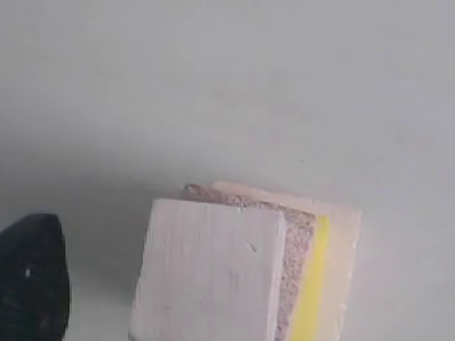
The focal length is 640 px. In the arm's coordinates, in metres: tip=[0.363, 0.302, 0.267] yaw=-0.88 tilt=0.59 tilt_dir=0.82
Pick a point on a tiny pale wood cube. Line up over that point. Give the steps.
Tiny pale wood cube: at (209, 282)
Going straight down, the gripper lands at: (309, 246)
Gap right in the picture ≈ -0.029 m
Gap up in the picture ≈ -0.010 m
Picture right, in the arm's axes = (cos(yaw), sin(yaw)) = (cos(-0.88), sin(-0.88)) = (0.637, -0.771)
Picture up, in the arm's axes = (-sin(yaw), cos(yaw)) = (0.771, 0.637)
Move = gap right × picture right + gap up × picture up = -0.029 × (0.637, -0.771) + (-0.010) × (0.771, 0.637) = (-0.026, 0.016) m
Goal = tip + move = (0.363, 0.302) + (-0.026, 0.016) = (0.337, 0.318) m
Distance to move = √((-0.026)² + 0.016²) = 0.031 m
Lined up to begin with (within 0.02 m)? 0.031 ≥ 0.02, so no
